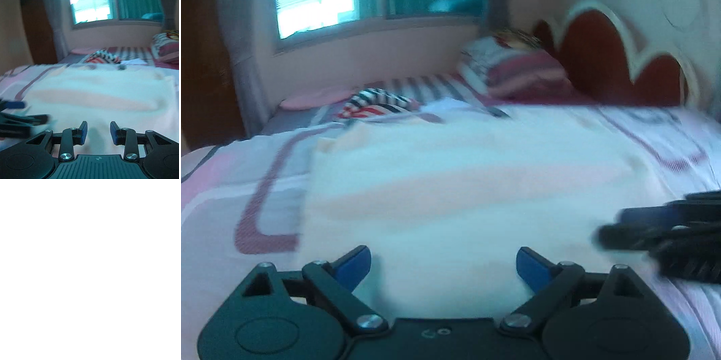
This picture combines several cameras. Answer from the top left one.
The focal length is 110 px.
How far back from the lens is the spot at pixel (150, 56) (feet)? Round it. 4 ft
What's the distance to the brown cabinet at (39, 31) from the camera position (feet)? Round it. 6 ft
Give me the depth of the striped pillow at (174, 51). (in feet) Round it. 3 ft
